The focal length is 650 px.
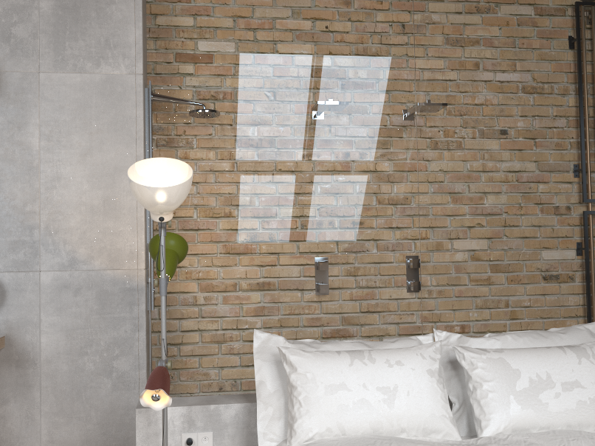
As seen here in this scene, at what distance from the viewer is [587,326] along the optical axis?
10.7 feet

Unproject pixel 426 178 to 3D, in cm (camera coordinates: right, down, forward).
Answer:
(66, -23, 338)

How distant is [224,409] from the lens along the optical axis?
2.93 meters

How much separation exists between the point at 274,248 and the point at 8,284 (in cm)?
155

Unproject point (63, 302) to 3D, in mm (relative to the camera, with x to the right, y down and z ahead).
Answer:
(-1317, 448, 3638)

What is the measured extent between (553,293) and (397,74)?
140cm

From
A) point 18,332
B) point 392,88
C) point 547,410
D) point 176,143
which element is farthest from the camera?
point 18,332

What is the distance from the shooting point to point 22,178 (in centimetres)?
364

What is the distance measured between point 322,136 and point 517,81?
1.10 metres

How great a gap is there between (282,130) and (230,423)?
1.42 metres

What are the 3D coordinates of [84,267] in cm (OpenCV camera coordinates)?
(-120, 25, 367)

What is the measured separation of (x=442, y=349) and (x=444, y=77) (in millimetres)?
1390

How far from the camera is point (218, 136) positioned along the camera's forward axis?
3205mm

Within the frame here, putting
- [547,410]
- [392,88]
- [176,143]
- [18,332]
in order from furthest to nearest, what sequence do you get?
[18,332], [392,88], [176,143], [547,410]

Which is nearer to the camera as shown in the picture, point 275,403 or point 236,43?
point 275,403

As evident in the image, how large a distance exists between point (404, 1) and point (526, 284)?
5.23 ft

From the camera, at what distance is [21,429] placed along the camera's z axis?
140 inches

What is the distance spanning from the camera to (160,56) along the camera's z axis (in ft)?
10.4

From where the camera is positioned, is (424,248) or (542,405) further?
(424,248)

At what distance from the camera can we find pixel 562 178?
3.50 m

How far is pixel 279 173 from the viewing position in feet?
10.7

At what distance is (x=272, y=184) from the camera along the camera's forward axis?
10.6ft
